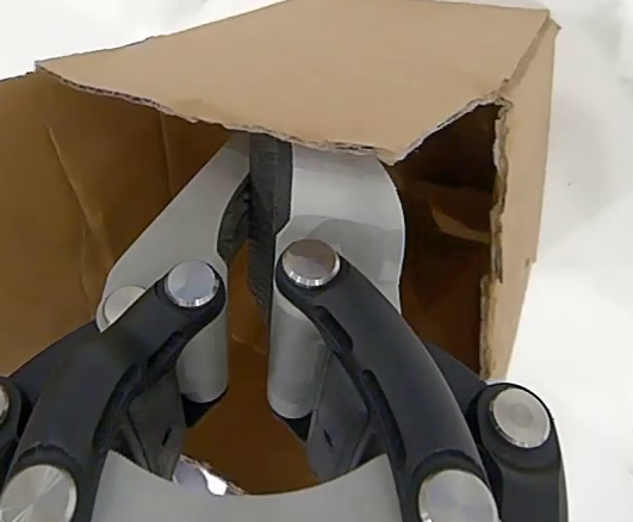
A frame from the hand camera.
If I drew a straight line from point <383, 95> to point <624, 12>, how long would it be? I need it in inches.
3.8 inches
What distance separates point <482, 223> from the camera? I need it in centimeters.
18.9 centimeters
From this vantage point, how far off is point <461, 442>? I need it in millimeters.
72 millimeters
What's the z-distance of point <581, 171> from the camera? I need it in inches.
7.0 inches
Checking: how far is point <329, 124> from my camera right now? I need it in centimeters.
8.4 centimeters
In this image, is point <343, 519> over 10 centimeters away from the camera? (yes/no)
no
